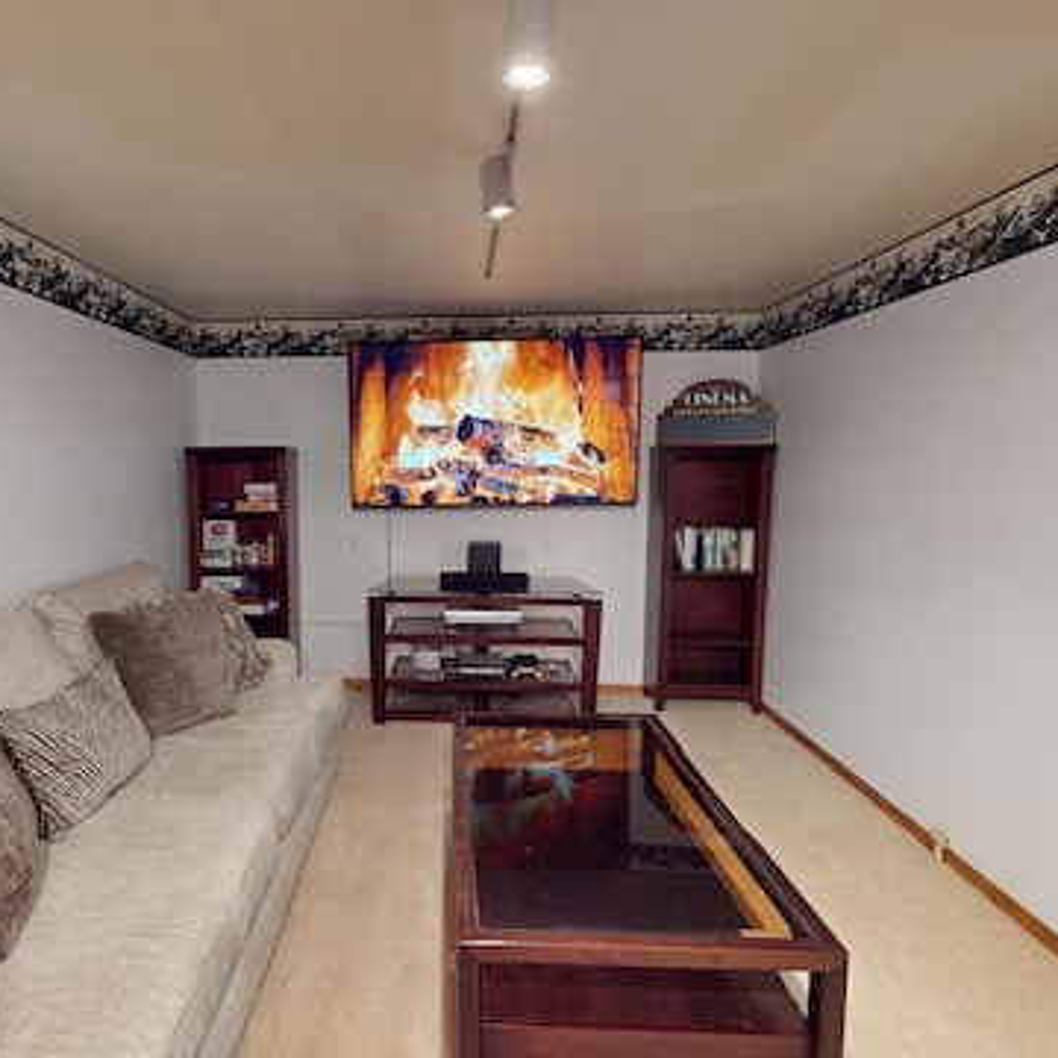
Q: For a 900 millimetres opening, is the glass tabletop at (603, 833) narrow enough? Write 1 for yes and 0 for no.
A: 1
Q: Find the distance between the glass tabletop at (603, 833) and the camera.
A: 73.7 inches
